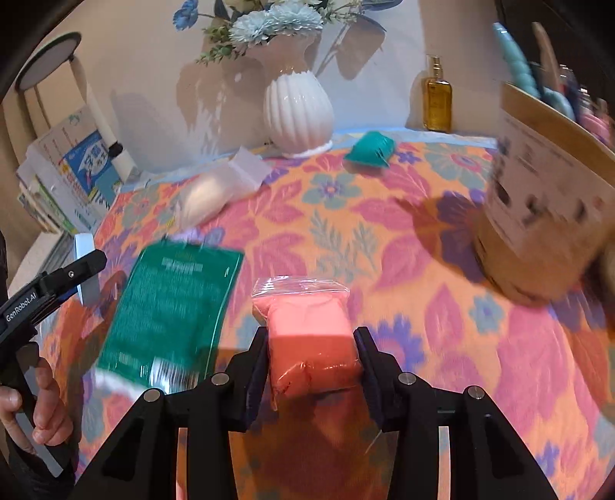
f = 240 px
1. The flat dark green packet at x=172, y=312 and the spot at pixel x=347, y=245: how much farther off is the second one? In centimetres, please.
3.0 centimetres
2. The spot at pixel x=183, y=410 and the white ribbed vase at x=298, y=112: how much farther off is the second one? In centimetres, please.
16.9 centimetres
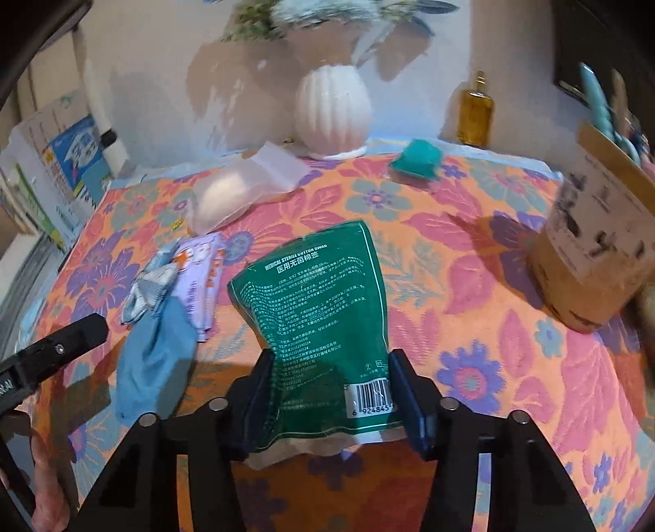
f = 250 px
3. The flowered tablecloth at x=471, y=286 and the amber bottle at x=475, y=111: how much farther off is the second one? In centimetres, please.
11.2 centimetres
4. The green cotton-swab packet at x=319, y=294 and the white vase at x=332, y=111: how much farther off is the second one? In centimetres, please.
8.7 centimetres
